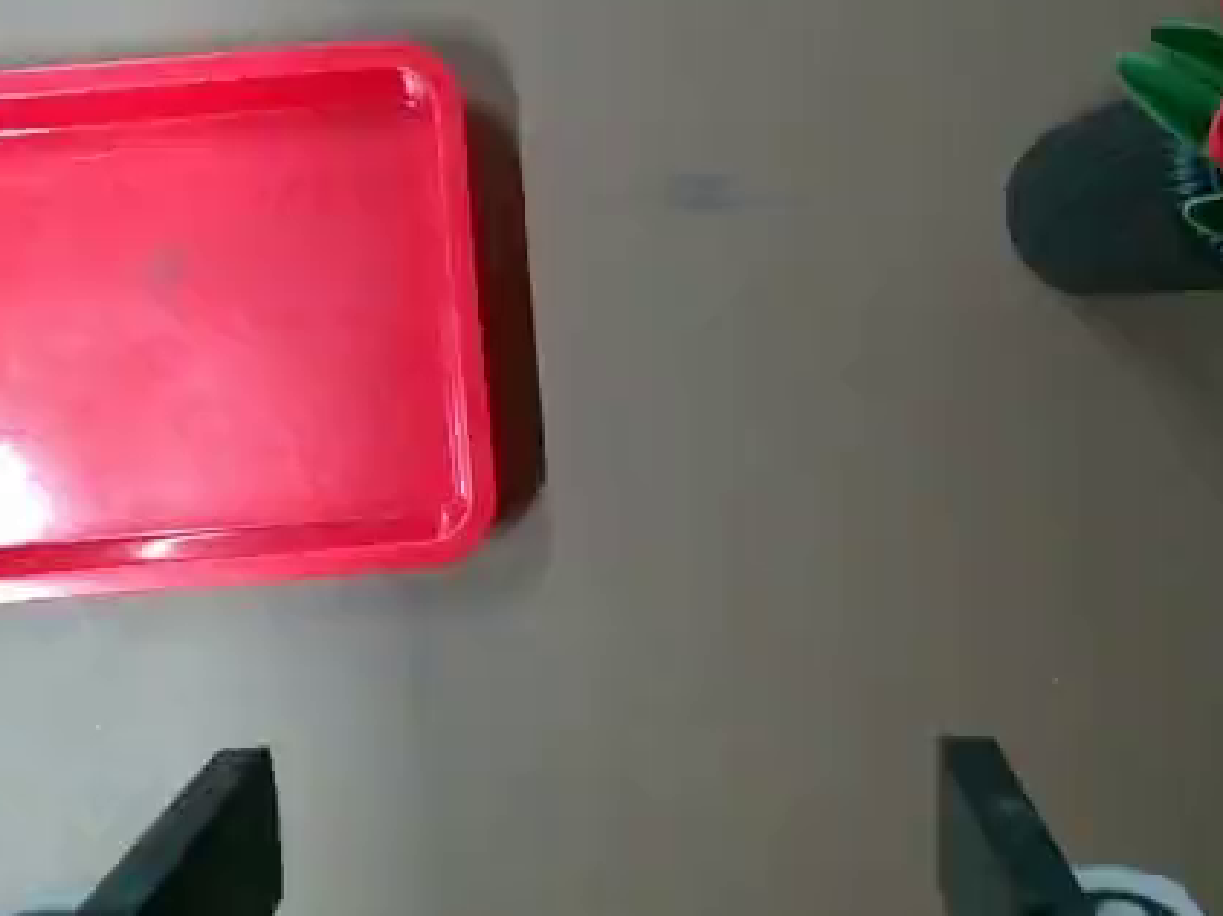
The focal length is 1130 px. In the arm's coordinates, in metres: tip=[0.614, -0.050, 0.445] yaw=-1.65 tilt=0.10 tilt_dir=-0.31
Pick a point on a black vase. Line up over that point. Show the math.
Black vase: at (1125, 207)
Going straight down, the gripper lands at: (647, 447)
Error right in the image ≈ 0.196 m
Error up in the image ≈ 0.110 m
Image right, in the arm's axes = (cos(yaw), sin(yaw)) = (cos(-1.65), sin(-1.65)) = (-0.079, -0.997)
Image up, in the arm's axes = (-sin(yaw), cos(yaw)) = (0.997, -0.079)
Move = error right × image right + error up × image up = 0.196 × (-0.079, -0.997) + 0.110 × (0.997, -0.079) = (0.094, -0.204) m
Goal = tip + move = (0.614, -0.050) + (0.094, -0.204) = (0.708, -0.254) m
Length of the move = √(0.094² + (-0.204)²) = 0.225 m
Lined up before the move (within 0.02 m)? 0.225 ≥ 0.02, so no
